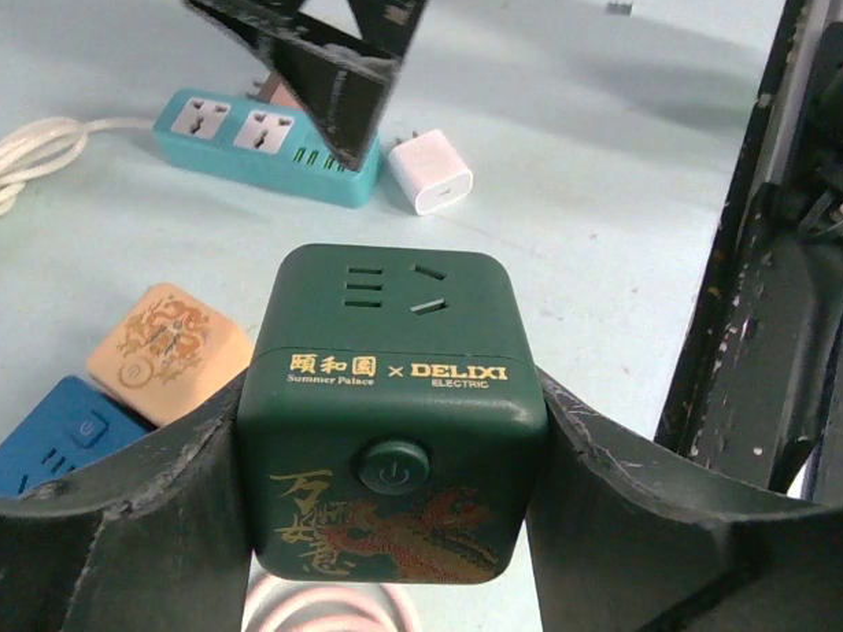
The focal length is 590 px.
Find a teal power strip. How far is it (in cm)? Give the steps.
Location: (250, 141)
Opposite edges: (157, 120), (378, 171)
Span in pixels = sqrt((378 - 157)^2 + (171 - 120)^2) = 227 px
True span: about 16.3 cm
Distance = focal length * true span / span in pixels = 590 * 16.3 / 227 = 42.4 cm
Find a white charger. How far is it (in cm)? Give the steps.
Location: (428, 166)
Opposite edges: (411, 139), (451, 204)
Span in pixels = sqrt((451 - 411)^2 + (204 - 139)^2) = 76 px
True span: about 5.0 cm
Distance = focal length * true span / span in pixels = 590 * 5.0 / 76 = 38.8 cm
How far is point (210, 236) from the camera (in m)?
0.403
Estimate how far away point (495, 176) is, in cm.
41.1
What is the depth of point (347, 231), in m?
0.398
